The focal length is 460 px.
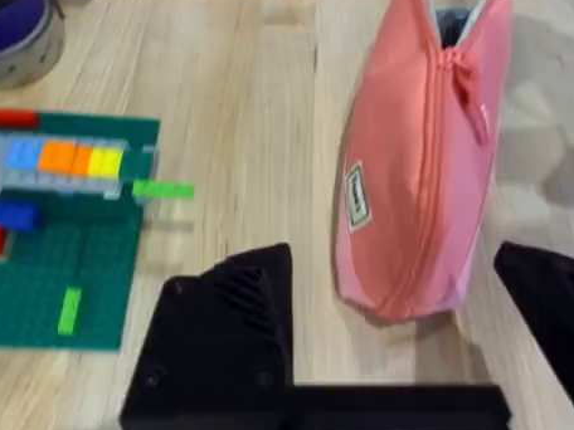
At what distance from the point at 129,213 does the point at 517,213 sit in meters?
0.264

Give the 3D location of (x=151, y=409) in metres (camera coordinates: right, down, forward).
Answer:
(-0.029, 0.042, 0.100)

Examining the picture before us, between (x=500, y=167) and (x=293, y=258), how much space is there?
17.0cm

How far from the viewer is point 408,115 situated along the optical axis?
0.812 ft

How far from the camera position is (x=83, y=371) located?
253mm

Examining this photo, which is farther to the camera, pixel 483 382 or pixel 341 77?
pixel 341 77

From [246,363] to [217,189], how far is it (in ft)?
0.690

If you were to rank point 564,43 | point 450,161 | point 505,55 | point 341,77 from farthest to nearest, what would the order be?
1. point 564,43
2. point 341,77
3. point 505,55
4. point 450,161

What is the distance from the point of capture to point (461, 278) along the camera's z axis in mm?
261

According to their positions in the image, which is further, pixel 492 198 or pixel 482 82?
pixel 492 198

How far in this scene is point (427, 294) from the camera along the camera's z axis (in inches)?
9.44

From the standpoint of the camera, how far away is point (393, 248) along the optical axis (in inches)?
9.37

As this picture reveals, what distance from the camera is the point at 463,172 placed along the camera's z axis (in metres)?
0.243

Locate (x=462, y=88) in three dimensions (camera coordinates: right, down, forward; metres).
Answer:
(0.098, -0.071, 0.256)

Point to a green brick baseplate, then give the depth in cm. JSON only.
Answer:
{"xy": [81, 288], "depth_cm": 27.0}

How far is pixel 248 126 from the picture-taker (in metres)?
0.336

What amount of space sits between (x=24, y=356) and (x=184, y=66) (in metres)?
0.228

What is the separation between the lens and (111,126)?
1.060 ft
